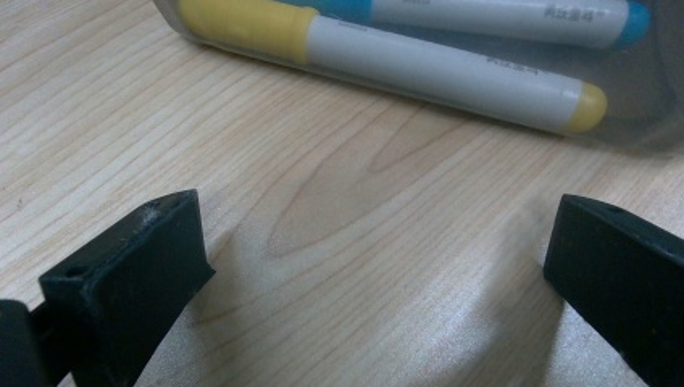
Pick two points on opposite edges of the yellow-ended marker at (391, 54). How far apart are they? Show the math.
Real span ~ 1.6 cm
Edge pixels: (383, 85), (397, 34)
Span in the image = sqrt((397 - 383)**2 + (85 - 34)**2) = 53 px
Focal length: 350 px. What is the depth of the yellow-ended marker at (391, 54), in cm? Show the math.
Distance from the camera = focal length * real span / span in the image = 350 * 1.6 / 53 = 10.6 cm
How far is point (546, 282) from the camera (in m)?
0.10
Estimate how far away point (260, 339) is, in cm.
9.1
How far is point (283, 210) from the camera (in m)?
0.11
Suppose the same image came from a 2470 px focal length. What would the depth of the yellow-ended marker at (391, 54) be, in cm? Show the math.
Distance from the camera = focal length * real span / span in the image = 2470 * 1.6 / 53 = 74.6 cm
